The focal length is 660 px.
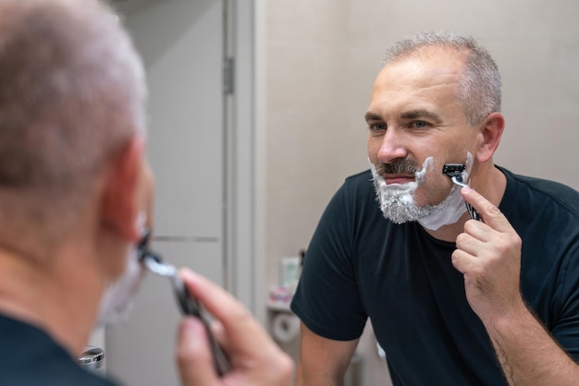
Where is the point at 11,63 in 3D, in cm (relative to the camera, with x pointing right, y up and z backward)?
(-20, 9, -48)

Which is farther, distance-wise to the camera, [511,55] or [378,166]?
[511,55]

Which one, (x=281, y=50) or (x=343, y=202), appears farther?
(x=281, y=50)

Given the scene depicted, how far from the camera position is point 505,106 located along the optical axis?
2041 millimetres

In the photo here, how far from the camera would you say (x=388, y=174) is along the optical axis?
3.98 feet

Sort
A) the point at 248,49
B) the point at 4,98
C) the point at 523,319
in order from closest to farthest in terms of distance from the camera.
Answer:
the point at 4,98 < the point at 523,319 < the point at 248,49

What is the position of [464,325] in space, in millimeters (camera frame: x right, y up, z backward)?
(315, -238, -1182)

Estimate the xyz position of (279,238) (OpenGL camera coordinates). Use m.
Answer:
(-0.03, -0.15, -2.13)

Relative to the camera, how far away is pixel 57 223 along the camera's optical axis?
49 cm

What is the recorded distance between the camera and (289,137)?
212cm

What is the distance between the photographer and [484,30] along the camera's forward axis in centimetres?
206

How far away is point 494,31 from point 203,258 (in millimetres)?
1171

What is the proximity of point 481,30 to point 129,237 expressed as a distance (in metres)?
1.77

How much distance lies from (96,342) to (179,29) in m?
1.06

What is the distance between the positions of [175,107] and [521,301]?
1407 millimetres

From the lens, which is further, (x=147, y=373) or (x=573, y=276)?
(x=147, y=373)

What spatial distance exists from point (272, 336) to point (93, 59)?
1.73m

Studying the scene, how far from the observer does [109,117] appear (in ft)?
1.66

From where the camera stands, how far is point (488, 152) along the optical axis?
124cm

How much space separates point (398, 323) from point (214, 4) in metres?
1.24

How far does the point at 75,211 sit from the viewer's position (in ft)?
1.64

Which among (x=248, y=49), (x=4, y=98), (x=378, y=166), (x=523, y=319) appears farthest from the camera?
(x=248, y=49)

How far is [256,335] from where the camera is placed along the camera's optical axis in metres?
0.59
